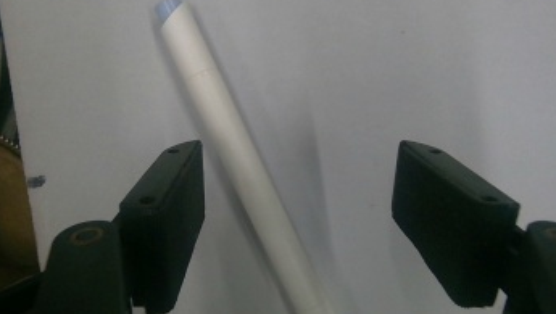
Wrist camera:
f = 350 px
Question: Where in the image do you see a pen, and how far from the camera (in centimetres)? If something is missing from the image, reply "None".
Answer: column 242, row 160, 12.7 cm

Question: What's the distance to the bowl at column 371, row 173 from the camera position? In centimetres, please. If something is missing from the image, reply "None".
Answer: None

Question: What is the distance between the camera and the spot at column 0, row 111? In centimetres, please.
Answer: 16.8

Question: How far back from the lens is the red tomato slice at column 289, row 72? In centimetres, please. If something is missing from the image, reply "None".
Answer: None

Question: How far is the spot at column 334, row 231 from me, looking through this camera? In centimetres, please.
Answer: 14.2

